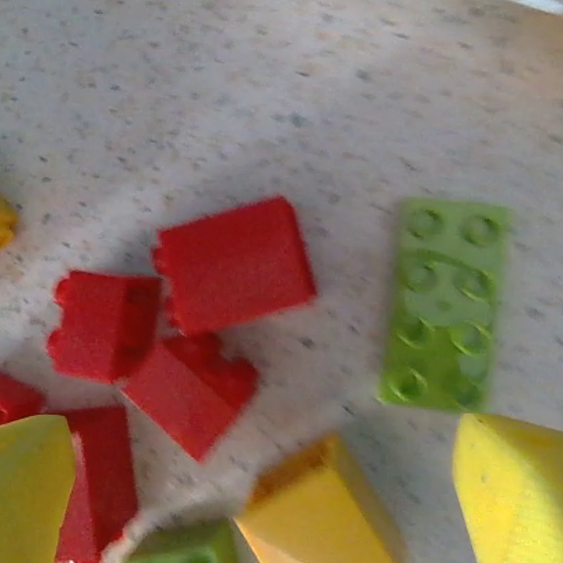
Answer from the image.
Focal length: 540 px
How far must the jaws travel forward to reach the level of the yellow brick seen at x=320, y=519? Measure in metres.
0.028
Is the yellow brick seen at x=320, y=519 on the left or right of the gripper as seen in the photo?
right
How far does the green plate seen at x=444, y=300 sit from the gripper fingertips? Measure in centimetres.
8.9
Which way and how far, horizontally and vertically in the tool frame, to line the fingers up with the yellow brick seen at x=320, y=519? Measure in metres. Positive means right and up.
(0.017, -0.058)
